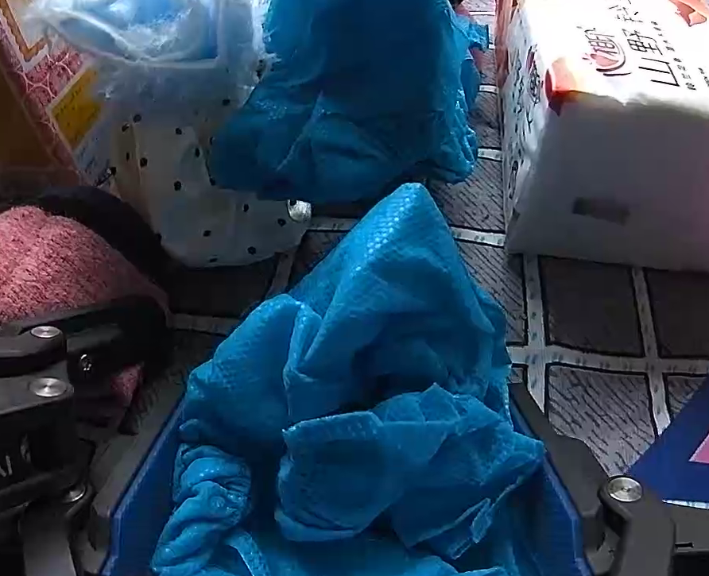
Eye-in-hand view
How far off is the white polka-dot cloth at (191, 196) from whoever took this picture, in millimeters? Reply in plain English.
From where the picture was taken, the white polka-dot cloth at (191, 196) is about 131 mm away.

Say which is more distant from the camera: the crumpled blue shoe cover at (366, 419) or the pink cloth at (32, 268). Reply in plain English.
Of the two, the crumpled blue shoe cover at (366, 419) and the pink cloth at (32, 268), the farther is the pink cloth.

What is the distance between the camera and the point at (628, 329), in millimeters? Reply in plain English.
The point at (628, 329) has a depth from the camera of 130 mm.

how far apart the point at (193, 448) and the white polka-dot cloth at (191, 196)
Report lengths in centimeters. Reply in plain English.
Between the point at (193, 448) and the white polka-dot cloth at (191, 196), the distance is 7 cm.

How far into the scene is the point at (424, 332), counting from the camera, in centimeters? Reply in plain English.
The point at (424, 332) is at a depth of 9 cm.

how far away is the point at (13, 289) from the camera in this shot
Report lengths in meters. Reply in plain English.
Seen from the camera, the point at (13, 289) lies at a depth of 0.10 m.

